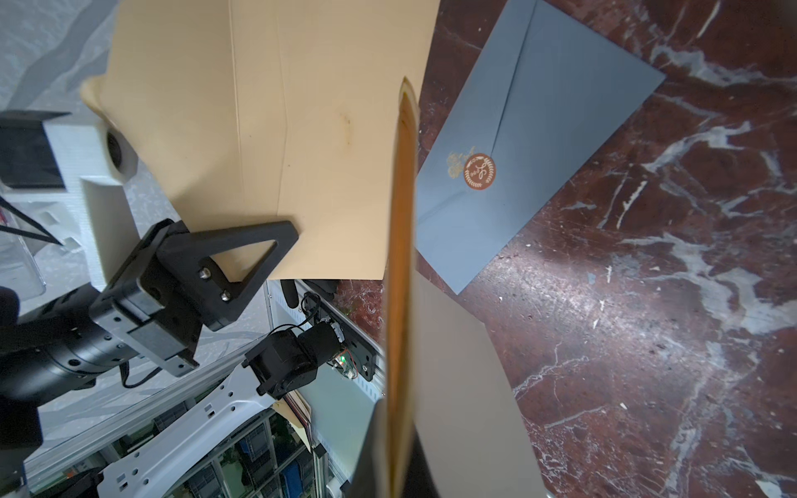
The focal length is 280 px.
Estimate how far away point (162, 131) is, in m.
0.158
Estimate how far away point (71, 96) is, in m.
0.400
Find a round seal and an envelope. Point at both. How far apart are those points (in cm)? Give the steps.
Round seal: pixel (480, 164), depth ≈ 24.7 cm
Envelope: pixel (554, 87), depth ≈ 19.6 cm
Offset across the image ≈ 5.1 cm
Depth offset = 24.7 - 19.6 = 5.1 cm
Distance = √(offset across the image² + depth offset²) = √(5.1² + 5.1²) = 7.2 cm
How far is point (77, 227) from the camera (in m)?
0.159
